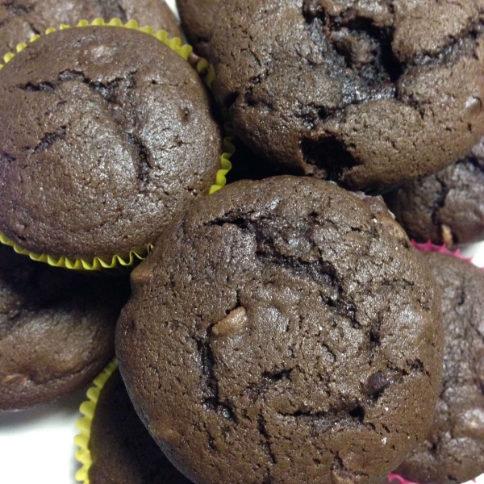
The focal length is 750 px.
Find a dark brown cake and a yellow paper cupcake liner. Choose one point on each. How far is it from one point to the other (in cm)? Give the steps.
Dark brown cake: pixel (125, 444), depth ~ 16.7 cm
Yellow paper cupcake liner: pixel (89, 422), depth ~ 17.6 cm
Gap in the image plane ~ 1.0 cm
Depth gap = 17.6 - 16.7 = 0.9 cm
Distance = sqrt(gap in the image plane**2 + depth gap**2) = sqrt(1.0**2 + 0.9**2) = 1.3 cm
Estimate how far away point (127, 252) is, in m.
0.15
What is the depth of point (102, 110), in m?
0.15
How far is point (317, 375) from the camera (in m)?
0.14
